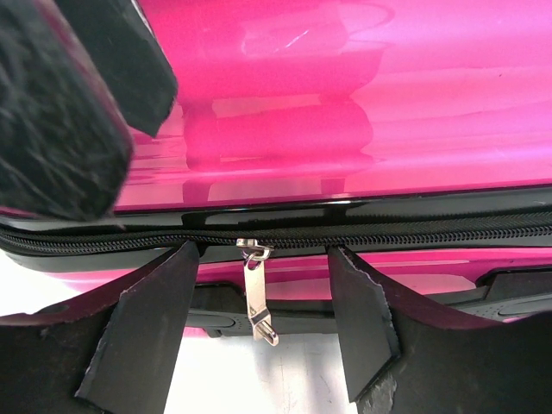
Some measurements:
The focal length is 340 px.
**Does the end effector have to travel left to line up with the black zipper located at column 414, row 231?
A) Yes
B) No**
B

